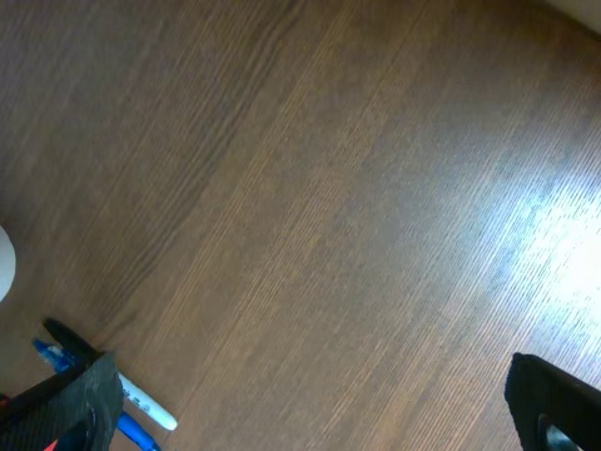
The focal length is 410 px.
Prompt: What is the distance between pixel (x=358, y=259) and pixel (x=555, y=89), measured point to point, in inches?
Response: Looks like 8.1 inches.

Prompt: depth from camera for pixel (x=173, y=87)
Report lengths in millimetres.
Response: 329 millimetres or so.

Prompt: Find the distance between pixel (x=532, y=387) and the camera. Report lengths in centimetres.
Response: Roughly 8.3 centimetres from the viewpoint.

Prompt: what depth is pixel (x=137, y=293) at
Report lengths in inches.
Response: It's about 13.3 inches away.

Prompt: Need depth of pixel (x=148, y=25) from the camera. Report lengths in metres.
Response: Its depth is about 0.329 metres.

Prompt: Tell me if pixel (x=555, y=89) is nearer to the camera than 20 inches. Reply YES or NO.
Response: YES

